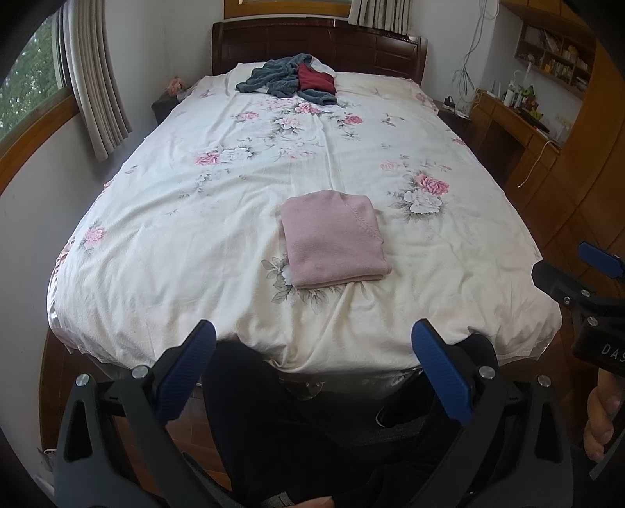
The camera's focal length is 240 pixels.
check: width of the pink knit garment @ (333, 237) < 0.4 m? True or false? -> true
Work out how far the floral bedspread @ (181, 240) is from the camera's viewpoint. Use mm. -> approximately 524 mm
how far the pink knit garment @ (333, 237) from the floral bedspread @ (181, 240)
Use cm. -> approximately 36.7 cm
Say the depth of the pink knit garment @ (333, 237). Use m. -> approximately 0.530 m
